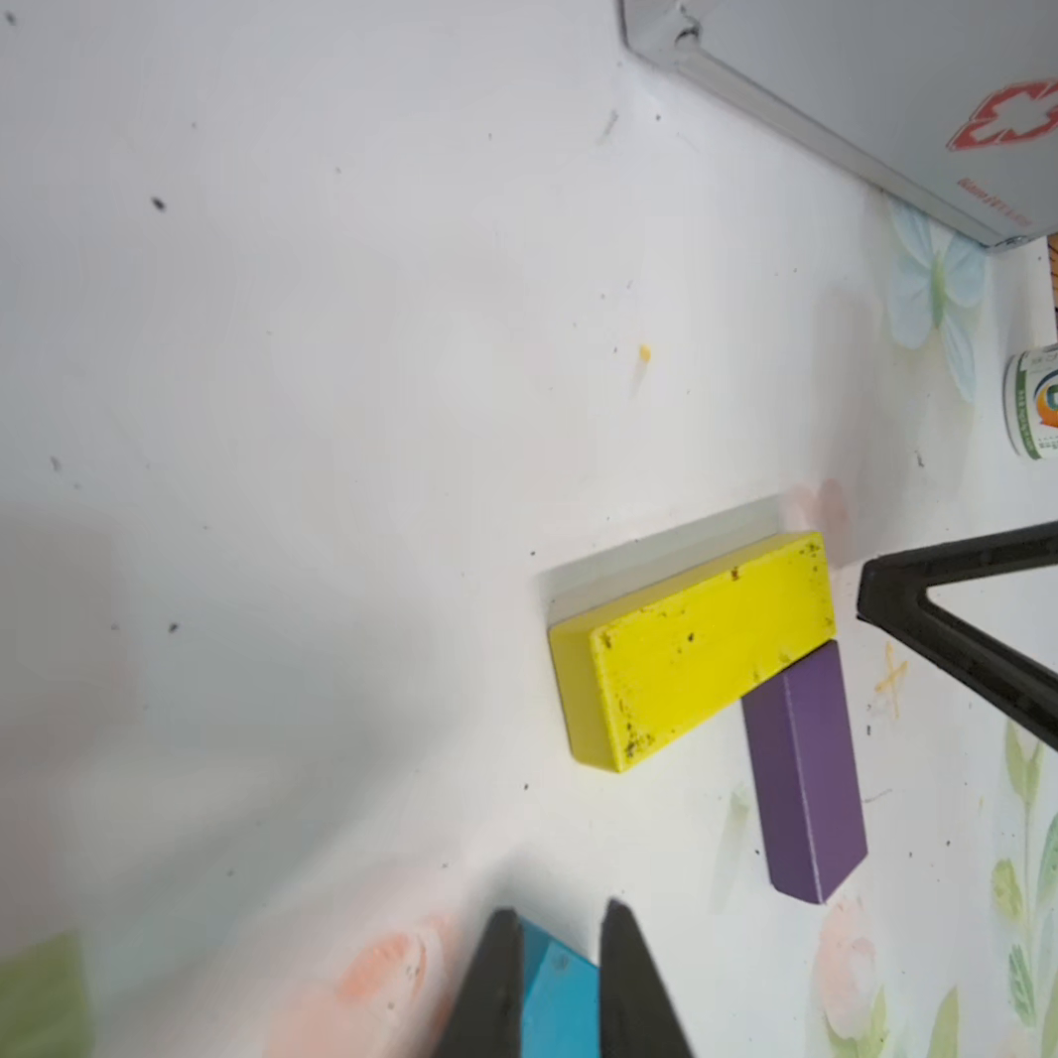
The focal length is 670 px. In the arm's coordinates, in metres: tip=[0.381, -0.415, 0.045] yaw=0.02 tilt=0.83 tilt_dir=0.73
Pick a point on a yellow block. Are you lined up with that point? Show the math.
Yellow block: pixel (677, 649)
Spot straight below the gripper: (440, 867)
Offset right in the image ≈ 0.051 m
Offset up in the image ≈ 0.036 m
Image right, in the arm's axes = (cos(yaw), sin(yaw)) = (cos(0.02), sin(0.02)) = (1.000, 0.020)
Image up, in the arm's axes = (-sin(yaw), cos(yaw)) = (-0.020, 1.000)
Move = offset right × image right + offset up × image up = 0.051 × (1.000, 0.020) + 0.036 × (-0.020, 1.000) = (0.050, 0.037) m
Target = tip + move = (0.381, -0.415) + (0.050, 0.037) = (0.431, -0.378) m
Distance to move = √(0.050² + 0.037²) = 0.062 m
Lined up (within 0.02 m)? 0.062 ≥ 0.02, so no
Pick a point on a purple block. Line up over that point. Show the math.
Purple block: pixel (809, 810)
Spot straight below the gripper: (440, 867)
Offset right in the image ≈ 0.101 m
Offset up in the image ≈ -0.006 m (as if seen from straight overhead; perspective puts the point's pixel above the landing spot)
Image right, in the arm's axes = (cos(yaw), sin(yaw)) = (cos(0.02), sin(0.02)) = (1.000, 0.020)
Image up, in the arm's axes = (-sin(yaw), cos(yaw)) = (-0.020, 1.000)
Move = offset right × image right + offset up × image up = 0.101 × (1.000, 0.020) + (-0.006) × (-0.020, 1.000) = (0.101, -0.004) m
Target = tip + move = (0.381, -0.415) + (0.101, -0.004) = (0.482, -0.419) m
Distance to move = √(0.101² + (-0.004)²) = 0.101 m
Already lined up (within 0.02 m)? 0.101 ≥ 0.02, so no
